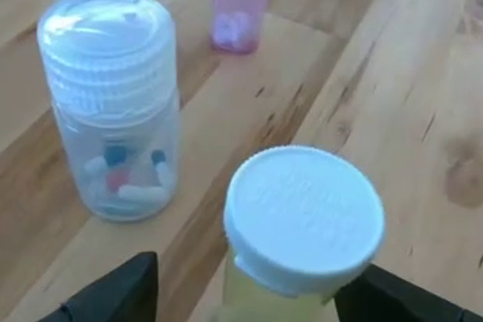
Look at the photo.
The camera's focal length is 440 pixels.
In the approach direction, what's the distance between the fingertips and the pink bottle @ (240, 2)?
=> 0.093 m
Sideways move to line up with the yellowish bottle @ (299, 256), please.
=> Right: 0.003 m
Camera distance of the yellowish bottle @ (299, 256)?
=> 0.065 m
Compute the up-down displacement of the pink bottle @ (240, 2) from the gripper's pointing axis in the gripper frame.
=> Up: 0.070 m
